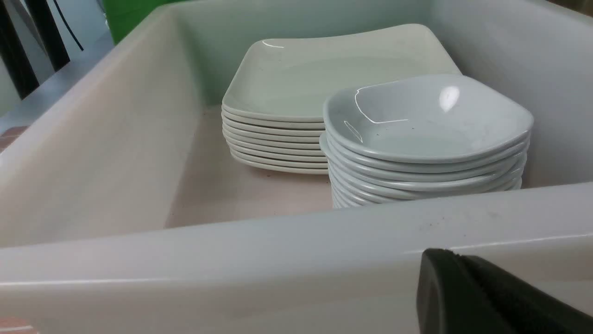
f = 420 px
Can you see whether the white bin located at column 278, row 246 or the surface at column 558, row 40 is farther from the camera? the surface at column 558, row 40
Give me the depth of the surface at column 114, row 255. 6.1 in
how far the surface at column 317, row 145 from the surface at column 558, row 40 8.3 in
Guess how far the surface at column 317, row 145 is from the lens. 15.2 in
